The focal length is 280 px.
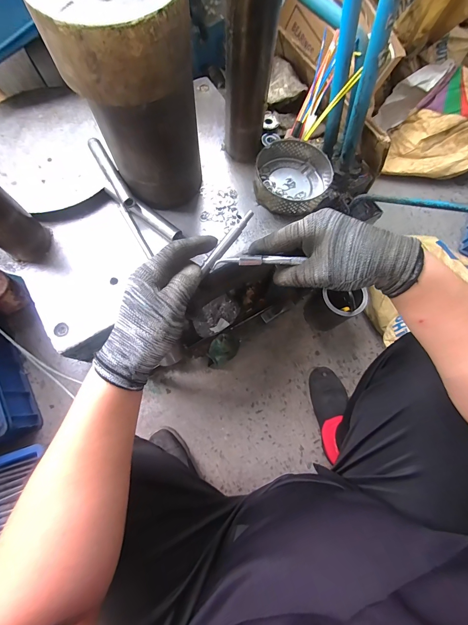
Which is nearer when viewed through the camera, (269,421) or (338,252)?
(338,252)

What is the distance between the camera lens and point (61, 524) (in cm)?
24.2

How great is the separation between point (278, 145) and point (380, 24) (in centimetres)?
18.8

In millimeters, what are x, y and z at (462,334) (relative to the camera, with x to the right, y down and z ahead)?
(218, 21, 270)

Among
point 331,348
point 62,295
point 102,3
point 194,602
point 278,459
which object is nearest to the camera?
point 102,3

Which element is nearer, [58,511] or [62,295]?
[58,511]

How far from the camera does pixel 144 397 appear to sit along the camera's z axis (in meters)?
0.806

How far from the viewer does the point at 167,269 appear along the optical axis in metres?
0.284

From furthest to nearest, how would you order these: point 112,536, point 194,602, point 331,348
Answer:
point 331,348, point 194,602, point 112,536

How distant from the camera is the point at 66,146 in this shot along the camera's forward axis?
0.487m

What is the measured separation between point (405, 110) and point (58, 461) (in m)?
1.415

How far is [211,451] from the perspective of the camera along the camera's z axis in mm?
782

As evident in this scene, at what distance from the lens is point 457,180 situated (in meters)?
1.076

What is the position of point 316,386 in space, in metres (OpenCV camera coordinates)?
(0.231, 0.208, 0.794)

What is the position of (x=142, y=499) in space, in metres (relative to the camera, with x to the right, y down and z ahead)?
(-0.117, 0.238, 0.361)

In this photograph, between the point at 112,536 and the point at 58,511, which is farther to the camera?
the point at 112,536

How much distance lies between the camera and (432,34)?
87.3 cm

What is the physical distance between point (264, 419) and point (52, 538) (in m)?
0.634

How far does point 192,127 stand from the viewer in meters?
0.405

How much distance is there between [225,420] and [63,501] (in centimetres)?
59.1

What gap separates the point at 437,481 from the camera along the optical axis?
37.0cm

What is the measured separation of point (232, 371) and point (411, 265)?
63.9cm

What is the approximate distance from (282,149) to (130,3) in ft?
1.000
